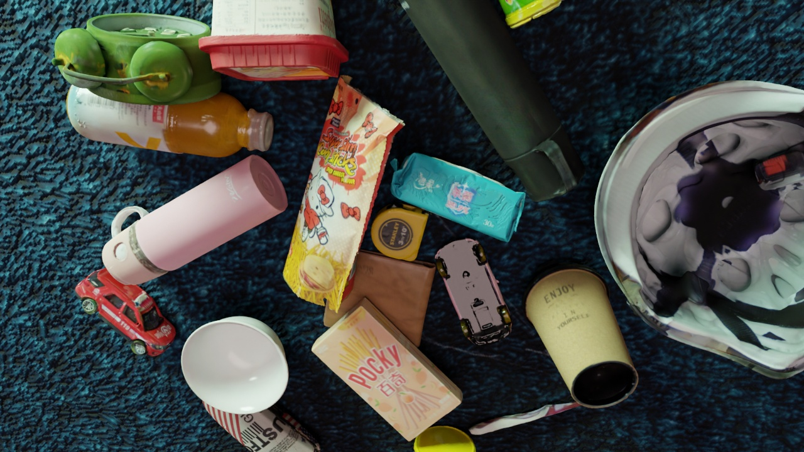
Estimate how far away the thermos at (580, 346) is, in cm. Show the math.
Edge pixels: (549, 270), (616, 404)
Actual span parallel to the image plane: about 14.9 cm
Span in the image = sqrt((616 - 549)^2 + (404 - 270)^2) = 150 px
Focal length: about 580 px
Depth = focal length * actual span / span in the image = 580 * 14.9 / 150 = 57.6 cm
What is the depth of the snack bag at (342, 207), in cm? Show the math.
Edge pixels: (371, 101), (305, 301)
Actual span parallel to the image plane: about 20.4 cm
Span in the image = sqrt((371 - 305)^2 + (301 - 101)^2) = 211 px
Depth = focal length * actual span / span in the image = 580 * 20.4 / 211 = 56.1 cm
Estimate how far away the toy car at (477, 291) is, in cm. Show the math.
Edge pixels: (453, 241), (494, 342)
Actual span parallel to the image plane: about 11.8 cm
Span in the image = sqrt((494 - 453)^2 + (342 - 241)^2) = 109 px
Depth = focal length * actual span / span in the image = 580 * 11.8 / 109 = 62.8 cm
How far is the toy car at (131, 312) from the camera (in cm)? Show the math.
Edge pixels: (86, 277), (168, 346)
Actual span parallel to the image plane: about 12.1 cm
Span in the image = sqrt((168 - 86)^2 + (346 - 277)^2) = 107 px
Depth = focal length * actual span / span in the image = 580 * 12.1 / 107 = 65.6 cm
